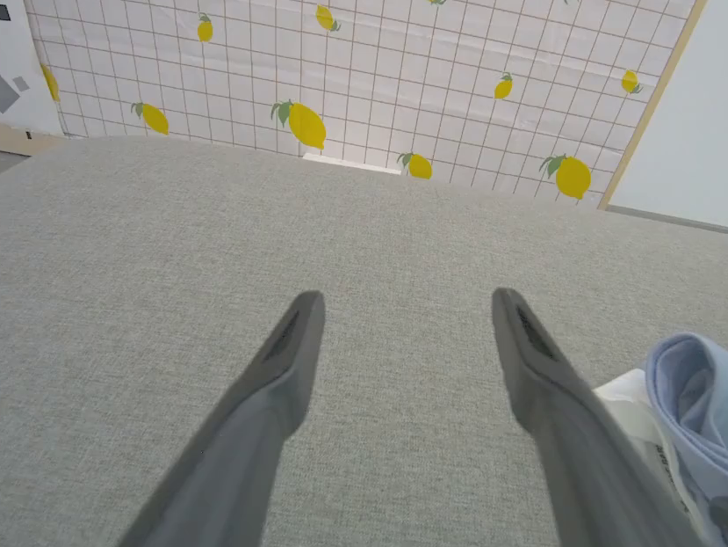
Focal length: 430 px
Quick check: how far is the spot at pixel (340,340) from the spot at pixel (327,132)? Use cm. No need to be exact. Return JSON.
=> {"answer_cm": 77}
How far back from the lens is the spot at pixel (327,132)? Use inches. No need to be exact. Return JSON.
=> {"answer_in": 36}
